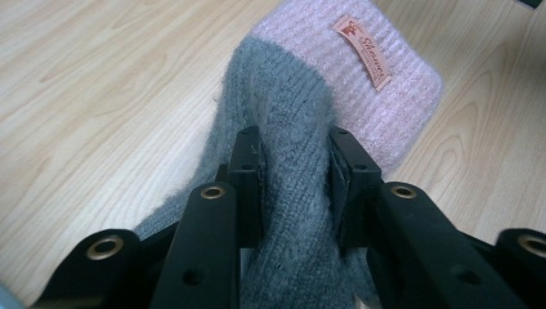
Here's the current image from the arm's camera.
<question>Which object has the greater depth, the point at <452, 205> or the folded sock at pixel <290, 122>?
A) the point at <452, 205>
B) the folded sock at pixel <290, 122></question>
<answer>A</answer>
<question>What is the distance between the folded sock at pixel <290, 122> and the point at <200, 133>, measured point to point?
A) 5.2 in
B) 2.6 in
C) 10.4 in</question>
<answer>A</answer>
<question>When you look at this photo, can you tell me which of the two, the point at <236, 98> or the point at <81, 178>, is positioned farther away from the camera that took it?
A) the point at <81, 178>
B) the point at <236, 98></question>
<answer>A</answer>
